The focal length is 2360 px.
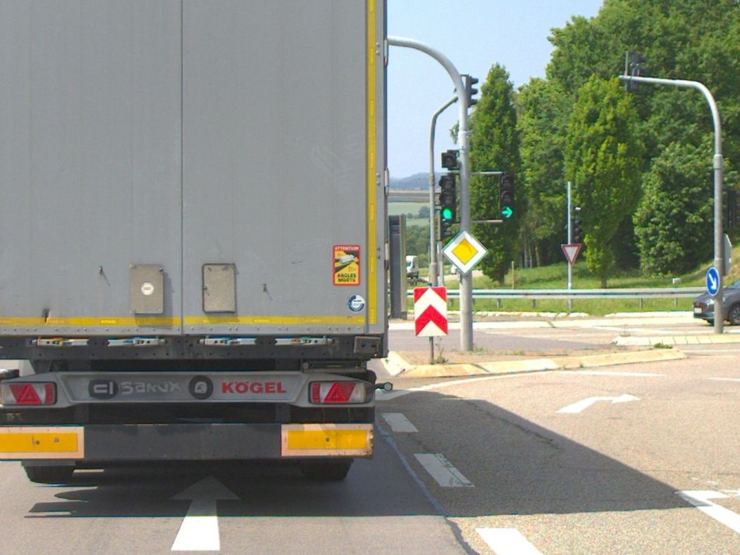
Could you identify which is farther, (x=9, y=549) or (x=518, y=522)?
(x=518, y=522)

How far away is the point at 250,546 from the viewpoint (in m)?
13.4

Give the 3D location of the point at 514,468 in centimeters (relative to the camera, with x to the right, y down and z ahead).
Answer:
(116, 152, 1895)

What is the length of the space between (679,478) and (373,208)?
16.5 ft

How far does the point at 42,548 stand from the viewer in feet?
43.9

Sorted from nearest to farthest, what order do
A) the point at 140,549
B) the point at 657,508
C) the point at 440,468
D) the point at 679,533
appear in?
the point at 140,549 < the point at 679,533 < the point at 657,508 < the point at 440,468

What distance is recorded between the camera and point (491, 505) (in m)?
15.8

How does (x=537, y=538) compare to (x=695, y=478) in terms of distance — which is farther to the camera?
(x=695, y=478)

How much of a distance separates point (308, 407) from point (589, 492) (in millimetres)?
3374

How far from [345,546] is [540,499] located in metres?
2.99

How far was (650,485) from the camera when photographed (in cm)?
1752

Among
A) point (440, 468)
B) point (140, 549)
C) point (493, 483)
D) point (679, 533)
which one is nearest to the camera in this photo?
point (140, 549)

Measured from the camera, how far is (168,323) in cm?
1411

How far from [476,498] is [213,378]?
229 centimetres

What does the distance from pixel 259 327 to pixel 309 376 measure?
48 centimetres

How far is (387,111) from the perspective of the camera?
1384 cm

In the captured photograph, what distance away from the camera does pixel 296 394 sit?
1441 cm

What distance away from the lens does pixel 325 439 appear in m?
14.4

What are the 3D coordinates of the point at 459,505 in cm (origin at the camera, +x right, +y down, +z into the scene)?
(60, 151, 1577)

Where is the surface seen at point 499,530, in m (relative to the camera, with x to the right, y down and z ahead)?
(0.78, 1.51, 14.21)

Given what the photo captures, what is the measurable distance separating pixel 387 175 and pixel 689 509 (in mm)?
3487

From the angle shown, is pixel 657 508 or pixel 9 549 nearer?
pixel 9 549

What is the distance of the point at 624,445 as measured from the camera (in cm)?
2135
